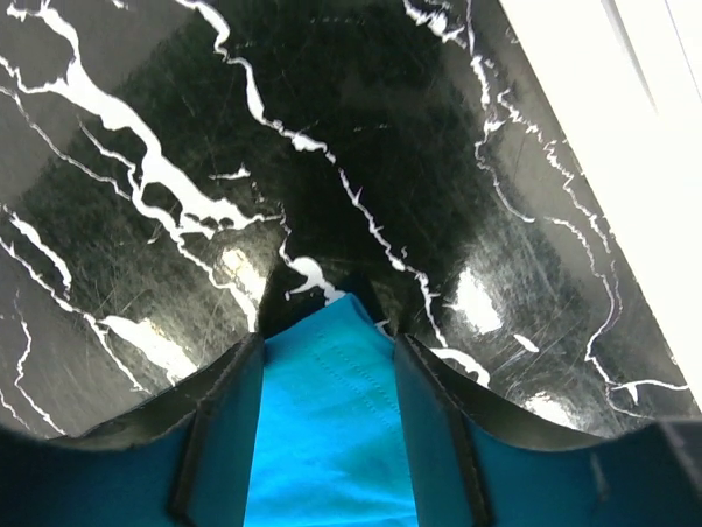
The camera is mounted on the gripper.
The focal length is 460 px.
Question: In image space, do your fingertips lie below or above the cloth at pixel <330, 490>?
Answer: Above

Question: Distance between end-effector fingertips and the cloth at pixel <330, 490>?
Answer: Roughly 7.2cm

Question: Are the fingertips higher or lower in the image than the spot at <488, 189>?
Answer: Lower

